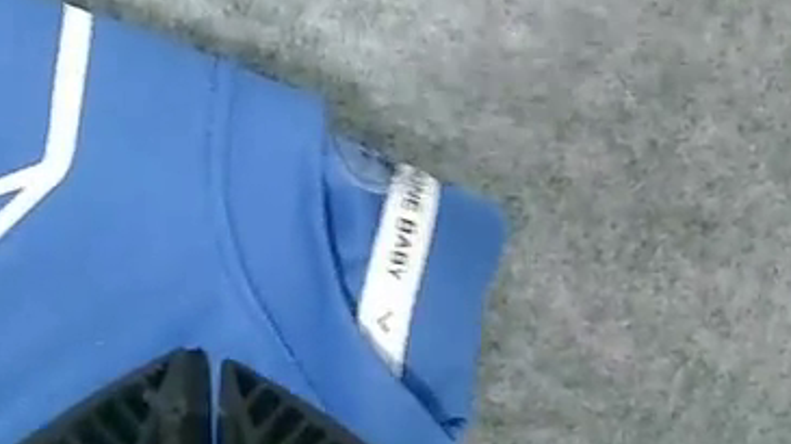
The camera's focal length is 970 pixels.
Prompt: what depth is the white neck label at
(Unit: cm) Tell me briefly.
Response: The camera is separated from the white neck label by 20.8 centimeters.

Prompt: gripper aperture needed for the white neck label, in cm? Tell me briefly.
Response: The breadth of the white neck label is about 1.1 centimeters.

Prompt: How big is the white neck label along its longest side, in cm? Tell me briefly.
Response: Along its longest axis, the white neck label measures 3.9 centimeters.

